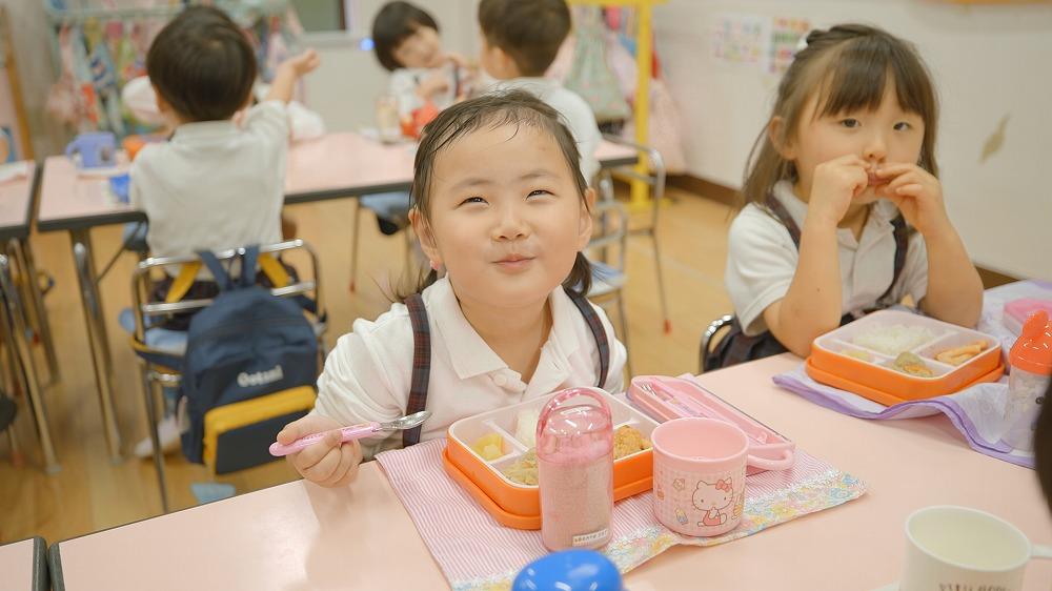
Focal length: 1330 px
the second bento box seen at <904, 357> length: 6.8 inches.
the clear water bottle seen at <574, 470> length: 4.3 inches.
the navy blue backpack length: 10.3 inches.
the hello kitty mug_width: 3.3 inches.
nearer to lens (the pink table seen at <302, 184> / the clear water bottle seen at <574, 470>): The clear water bottle.
